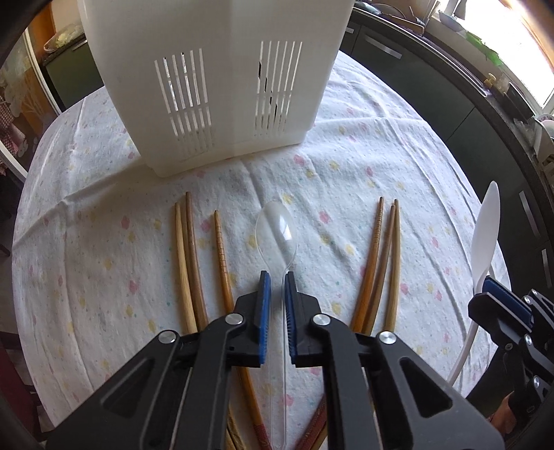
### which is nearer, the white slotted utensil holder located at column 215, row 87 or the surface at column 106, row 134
white slotted utensil holder located at column 215, row 87

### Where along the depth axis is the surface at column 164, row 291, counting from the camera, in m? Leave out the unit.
0.119

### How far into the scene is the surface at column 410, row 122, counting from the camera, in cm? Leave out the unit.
21.8

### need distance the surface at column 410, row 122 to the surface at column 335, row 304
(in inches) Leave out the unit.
10.0

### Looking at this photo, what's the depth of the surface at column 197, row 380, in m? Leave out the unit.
0.047

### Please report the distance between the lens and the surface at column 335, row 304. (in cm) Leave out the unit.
12.8

